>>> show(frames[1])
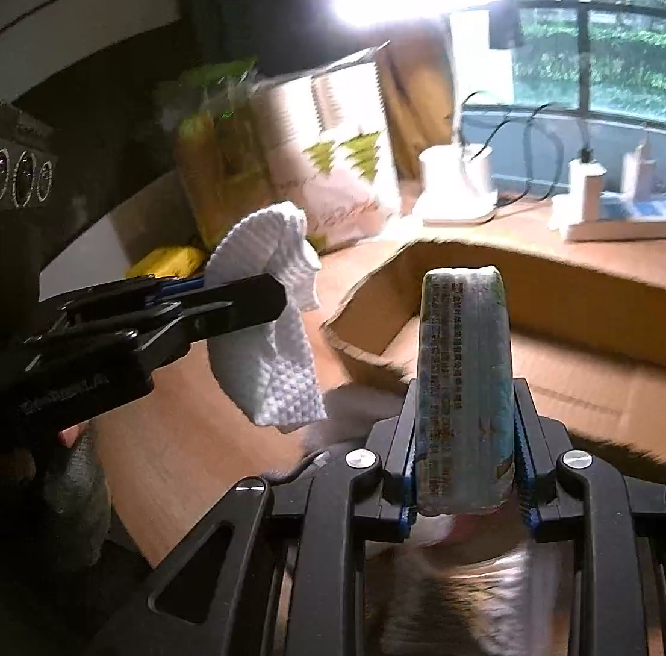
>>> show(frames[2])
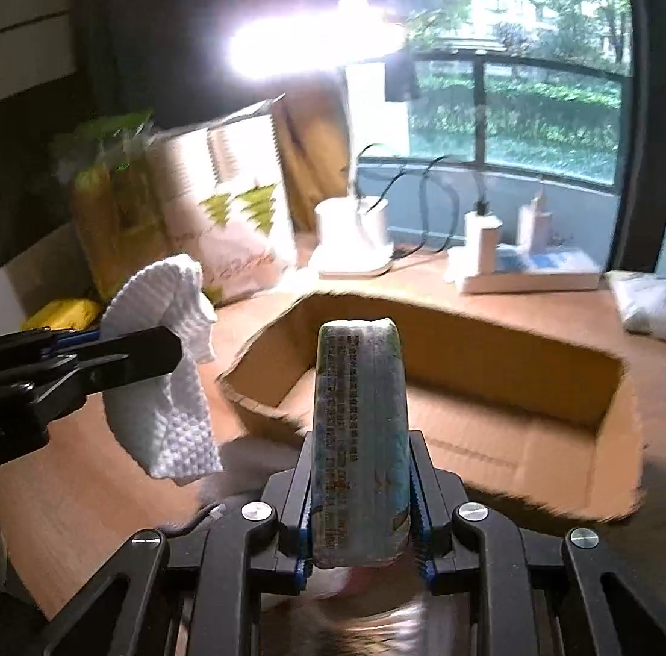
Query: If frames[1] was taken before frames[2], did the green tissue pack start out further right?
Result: Yes
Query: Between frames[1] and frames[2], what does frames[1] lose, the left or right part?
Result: Right
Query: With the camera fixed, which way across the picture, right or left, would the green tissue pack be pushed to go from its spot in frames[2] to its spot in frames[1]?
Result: Right
